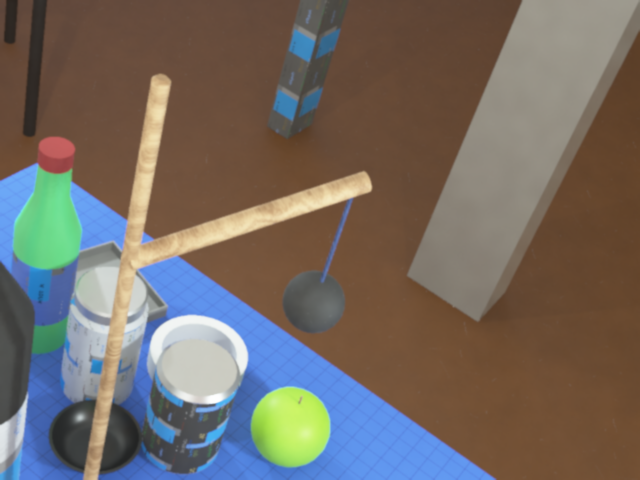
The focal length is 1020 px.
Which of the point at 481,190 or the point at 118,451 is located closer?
the point at 118,451

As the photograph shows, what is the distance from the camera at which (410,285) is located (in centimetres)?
223.0

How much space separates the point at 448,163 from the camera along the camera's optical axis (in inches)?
103.48

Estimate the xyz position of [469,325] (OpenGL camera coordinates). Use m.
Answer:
(0.319, -0.183, -2.180)

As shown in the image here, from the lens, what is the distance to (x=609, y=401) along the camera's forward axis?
2113mm

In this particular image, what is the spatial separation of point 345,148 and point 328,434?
166.1 centimetres

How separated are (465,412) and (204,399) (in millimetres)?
1201

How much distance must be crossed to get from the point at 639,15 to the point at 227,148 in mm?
1034

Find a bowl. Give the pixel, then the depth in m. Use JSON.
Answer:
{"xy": [77, 434], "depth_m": 0.934}

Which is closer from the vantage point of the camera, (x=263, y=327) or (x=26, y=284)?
(x=26, y=284)

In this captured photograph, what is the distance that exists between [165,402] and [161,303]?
0.212m

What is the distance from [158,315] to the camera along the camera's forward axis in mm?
1068

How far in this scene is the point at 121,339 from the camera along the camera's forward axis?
657 millimetres

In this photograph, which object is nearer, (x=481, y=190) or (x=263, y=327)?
(x=263, y=327)

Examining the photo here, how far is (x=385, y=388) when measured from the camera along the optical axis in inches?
78.02

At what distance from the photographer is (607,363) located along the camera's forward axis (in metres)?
2.200

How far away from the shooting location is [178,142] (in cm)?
240.7

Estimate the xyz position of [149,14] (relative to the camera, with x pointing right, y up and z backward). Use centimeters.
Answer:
(-47.0, 62.1, -281.0)

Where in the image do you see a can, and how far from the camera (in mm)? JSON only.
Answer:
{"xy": [189, 405], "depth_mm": 867}
